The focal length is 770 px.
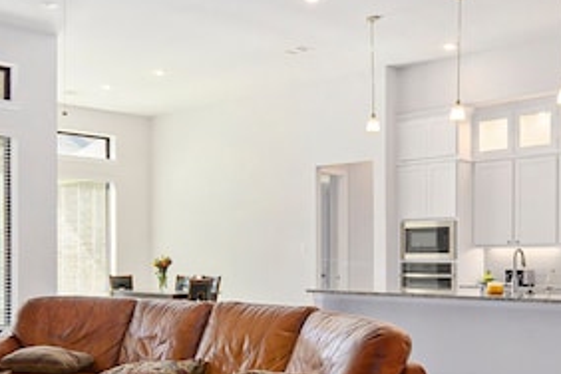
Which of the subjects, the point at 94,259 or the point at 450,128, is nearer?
the point at 450,128

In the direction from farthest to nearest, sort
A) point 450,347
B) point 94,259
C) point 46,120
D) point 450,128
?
point 94,259 > point 450,128 > point 46,120 > point 450,347

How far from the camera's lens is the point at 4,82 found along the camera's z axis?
7.32 metres

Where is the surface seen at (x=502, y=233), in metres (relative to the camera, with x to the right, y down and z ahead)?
(2.33, 0.52, 8.70)

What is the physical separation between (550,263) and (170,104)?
5.31 m

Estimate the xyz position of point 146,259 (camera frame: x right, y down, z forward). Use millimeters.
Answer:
(-2009, 1083, 11317)

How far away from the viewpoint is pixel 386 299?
656cm

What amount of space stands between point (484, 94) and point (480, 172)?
0.85m

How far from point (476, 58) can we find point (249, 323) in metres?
5.65

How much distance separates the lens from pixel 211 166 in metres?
10.8

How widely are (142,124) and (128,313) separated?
7186mm

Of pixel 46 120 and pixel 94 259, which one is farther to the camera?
pixel 94 259

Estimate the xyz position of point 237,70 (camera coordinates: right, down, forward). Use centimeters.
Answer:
(-53, -137, 924)

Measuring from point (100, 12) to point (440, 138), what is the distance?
4.04 m

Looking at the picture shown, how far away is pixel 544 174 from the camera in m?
8.47

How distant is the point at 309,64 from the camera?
9056 mm

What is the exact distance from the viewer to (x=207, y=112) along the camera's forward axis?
36.0 feet

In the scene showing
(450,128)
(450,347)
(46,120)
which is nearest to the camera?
(450,347)

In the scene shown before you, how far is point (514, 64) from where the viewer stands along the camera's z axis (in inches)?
334

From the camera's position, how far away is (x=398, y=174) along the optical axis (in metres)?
9.21

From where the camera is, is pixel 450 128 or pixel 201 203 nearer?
pixel 450 128

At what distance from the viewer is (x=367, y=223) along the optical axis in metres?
9.85

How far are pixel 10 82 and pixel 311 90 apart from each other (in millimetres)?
3934
